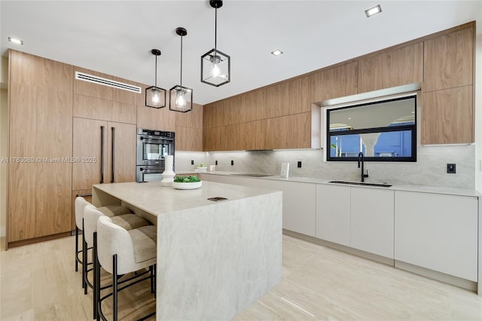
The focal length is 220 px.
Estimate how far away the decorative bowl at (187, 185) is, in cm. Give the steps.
Endpoints: (172, 186), (202, 185)
Real size ≈ 31.3 cm
Size in the image = √((202 - 172)² + (186 - 185)²) = 30 px
Depth = focal length × real size / size in the image = 220 × 31.3 / 30 = 229.5 cm
